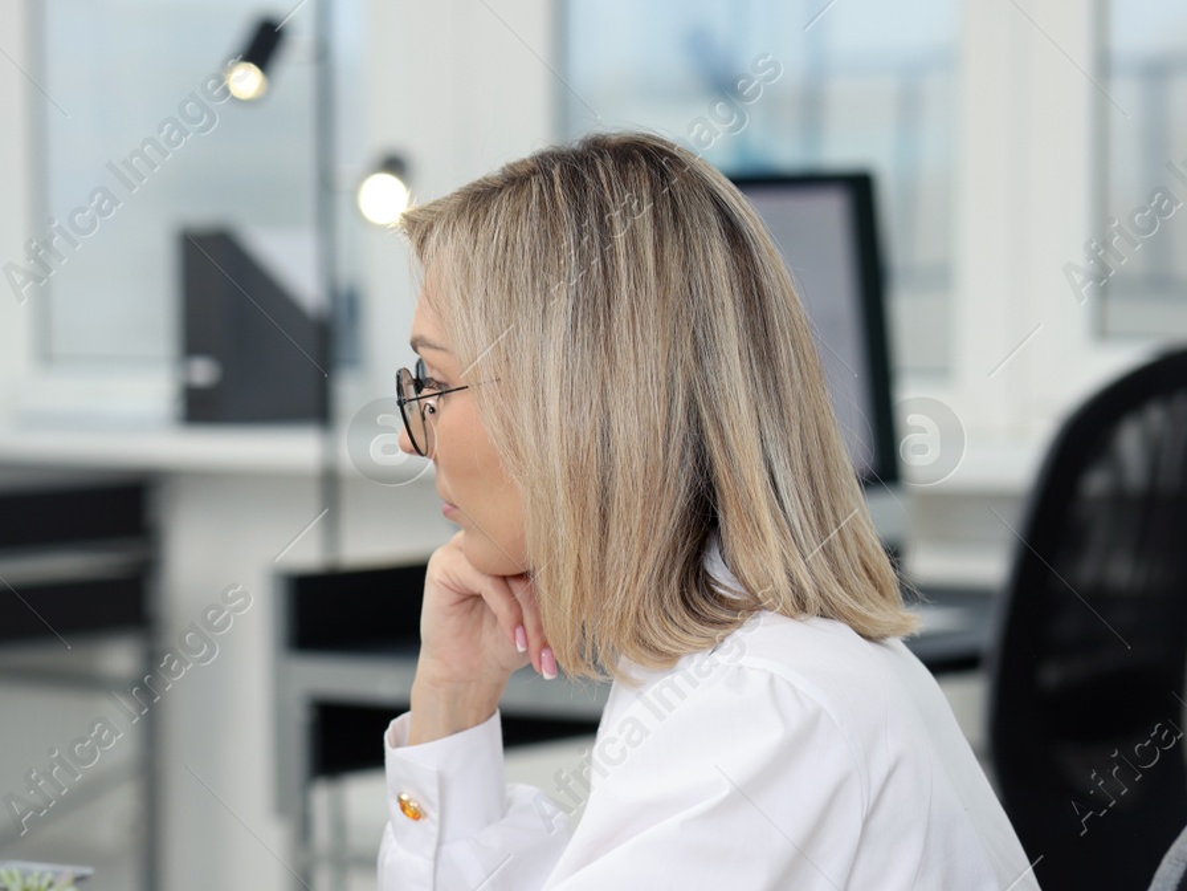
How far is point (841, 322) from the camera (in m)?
4.741
